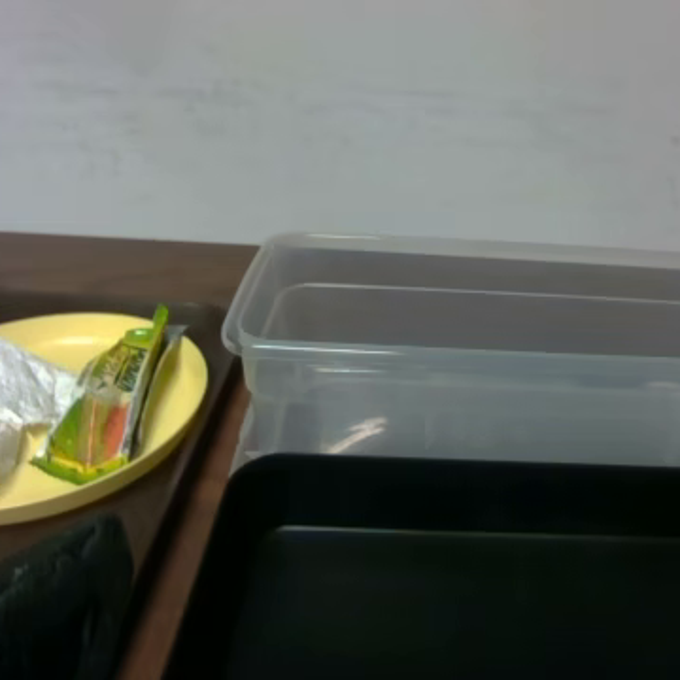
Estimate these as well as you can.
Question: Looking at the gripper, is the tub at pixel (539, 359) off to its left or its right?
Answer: right

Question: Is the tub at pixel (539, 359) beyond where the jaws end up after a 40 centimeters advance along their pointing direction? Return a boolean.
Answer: false

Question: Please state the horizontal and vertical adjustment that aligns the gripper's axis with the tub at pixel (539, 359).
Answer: 5.3 centimeters to the right, then 5.3 centimeters down

